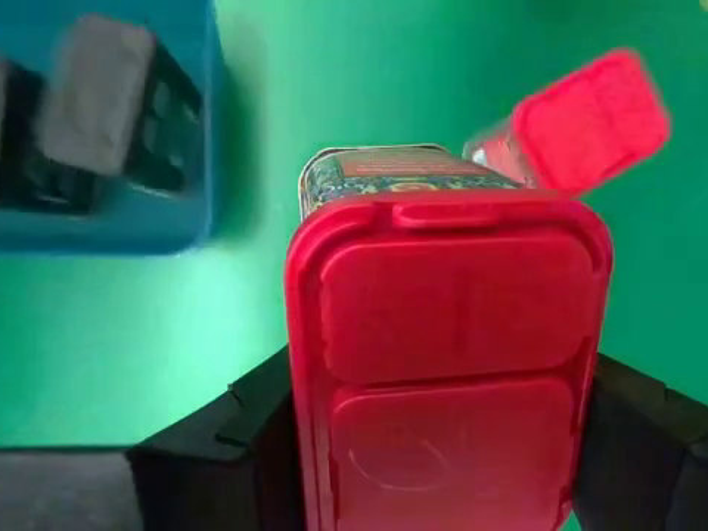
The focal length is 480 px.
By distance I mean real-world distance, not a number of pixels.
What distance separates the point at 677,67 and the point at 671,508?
32.1 centimetres

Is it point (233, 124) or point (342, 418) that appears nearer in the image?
point (342, 418)

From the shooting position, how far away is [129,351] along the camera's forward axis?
0.894 feet

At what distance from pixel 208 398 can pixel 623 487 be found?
0.246 m

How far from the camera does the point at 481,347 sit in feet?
0.229

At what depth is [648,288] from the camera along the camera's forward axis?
0.959ft

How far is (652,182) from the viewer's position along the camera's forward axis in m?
0.289

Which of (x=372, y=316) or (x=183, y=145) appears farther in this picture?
(x=183, y=145)

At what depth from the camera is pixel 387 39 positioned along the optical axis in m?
0.273

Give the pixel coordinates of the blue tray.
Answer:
(196, 176)

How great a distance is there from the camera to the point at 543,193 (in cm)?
6.8

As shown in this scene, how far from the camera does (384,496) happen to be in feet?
0.248

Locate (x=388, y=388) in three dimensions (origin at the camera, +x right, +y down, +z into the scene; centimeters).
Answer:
(0.5, 1.8, 7.0)

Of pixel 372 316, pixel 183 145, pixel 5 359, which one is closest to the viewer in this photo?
pixel 372 316

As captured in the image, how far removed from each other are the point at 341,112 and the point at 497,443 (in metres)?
0.231

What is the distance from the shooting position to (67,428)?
272 millimetres

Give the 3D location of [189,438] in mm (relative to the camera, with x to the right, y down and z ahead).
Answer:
(-20, 22, 60)

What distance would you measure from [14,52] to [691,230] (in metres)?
0.404
